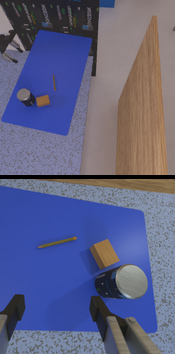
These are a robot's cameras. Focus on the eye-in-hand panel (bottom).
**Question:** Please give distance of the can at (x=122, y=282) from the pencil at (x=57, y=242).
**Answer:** 199 mm

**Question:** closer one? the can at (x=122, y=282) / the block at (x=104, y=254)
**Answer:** the can

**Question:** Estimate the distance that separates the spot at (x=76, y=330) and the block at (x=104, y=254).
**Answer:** 216 mm

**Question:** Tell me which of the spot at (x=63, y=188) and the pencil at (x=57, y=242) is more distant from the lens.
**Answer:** the spot at (x=63, y=188)

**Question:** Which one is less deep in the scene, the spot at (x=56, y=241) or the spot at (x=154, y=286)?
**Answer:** the spot at (x=56, y=241)

